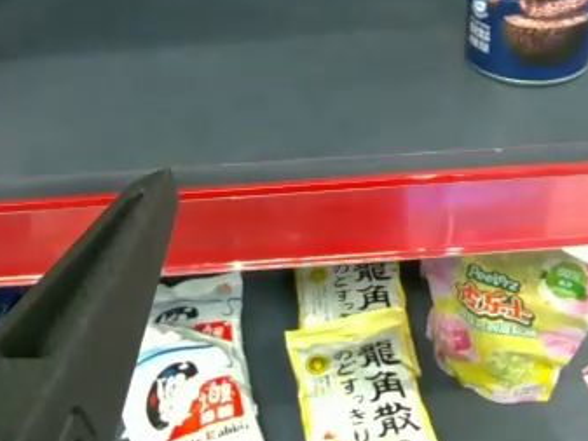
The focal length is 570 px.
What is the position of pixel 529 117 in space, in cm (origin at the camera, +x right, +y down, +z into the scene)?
(10.9, -4.7, 25.3)

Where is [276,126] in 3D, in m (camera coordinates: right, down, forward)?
(-0.007, -0.044, 0.269)

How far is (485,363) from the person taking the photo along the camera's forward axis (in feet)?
1.757

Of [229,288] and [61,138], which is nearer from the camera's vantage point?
[61,138]

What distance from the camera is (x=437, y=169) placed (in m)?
0.240

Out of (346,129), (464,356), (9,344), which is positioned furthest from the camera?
(464,356)

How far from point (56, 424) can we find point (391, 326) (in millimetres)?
558

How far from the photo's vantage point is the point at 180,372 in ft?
1.849

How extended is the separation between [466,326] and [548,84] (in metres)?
0.310

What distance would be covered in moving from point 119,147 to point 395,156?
0.414ft

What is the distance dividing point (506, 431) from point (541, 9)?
433 millimetres

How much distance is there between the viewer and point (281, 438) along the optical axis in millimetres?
566

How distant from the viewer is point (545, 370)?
0.523 meters

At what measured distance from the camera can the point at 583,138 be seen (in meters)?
0.238

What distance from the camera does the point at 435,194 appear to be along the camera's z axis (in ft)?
0.786

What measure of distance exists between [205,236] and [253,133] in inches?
2.10

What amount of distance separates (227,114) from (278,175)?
5.4cm

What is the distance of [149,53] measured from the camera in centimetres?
33.6

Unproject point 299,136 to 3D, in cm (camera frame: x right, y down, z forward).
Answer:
(0.3, -3.8, 26.1)

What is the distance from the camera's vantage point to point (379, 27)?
0.327 metres

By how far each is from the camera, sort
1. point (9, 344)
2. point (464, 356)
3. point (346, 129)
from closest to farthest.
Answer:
point (9, 344) → point (346, 129) → point (464, 356)
